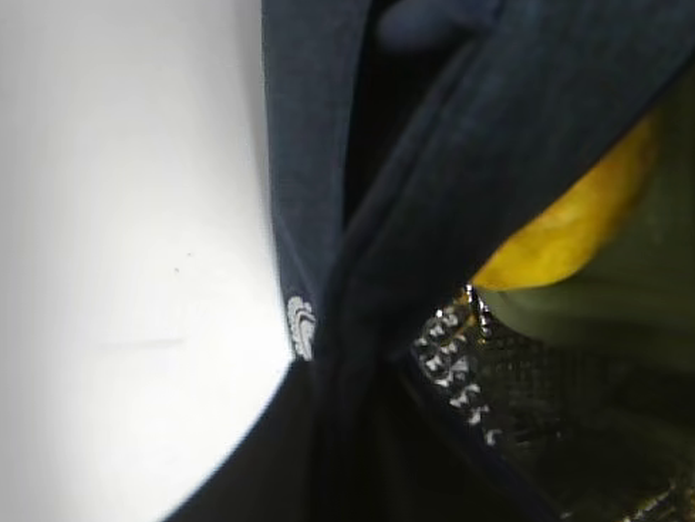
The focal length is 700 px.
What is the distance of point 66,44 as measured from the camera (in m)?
0.258

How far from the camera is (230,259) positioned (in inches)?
11.09

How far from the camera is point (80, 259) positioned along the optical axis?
27.6cm

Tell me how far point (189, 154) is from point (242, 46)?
0.047 metres

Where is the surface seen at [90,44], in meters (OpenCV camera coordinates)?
(-0.097, -0.082, 0.259)

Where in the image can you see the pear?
(569, 229)

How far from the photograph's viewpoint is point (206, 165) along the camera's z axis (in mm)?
273

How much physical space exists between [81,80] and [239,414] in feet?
0.485

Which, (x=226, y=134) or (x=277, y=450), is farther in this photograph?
(x=226, y=134)

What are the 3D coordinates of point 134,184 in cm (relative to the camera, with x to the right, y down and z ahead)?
(-8.4, -3.0, 27.2)

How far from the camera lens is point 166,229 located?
0.277 meters

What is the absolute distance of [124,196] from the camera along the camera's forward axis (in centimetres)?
27.2

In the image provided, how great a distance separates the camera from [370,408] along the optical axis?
100 mm

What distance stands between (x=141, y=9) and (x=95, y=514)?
204 millimetres

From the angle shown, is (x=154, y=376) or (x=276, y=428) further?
(x=154, y=376)

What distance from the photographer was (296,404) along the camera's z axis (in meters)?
0.100

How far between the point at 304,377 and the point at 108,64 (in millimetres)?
197
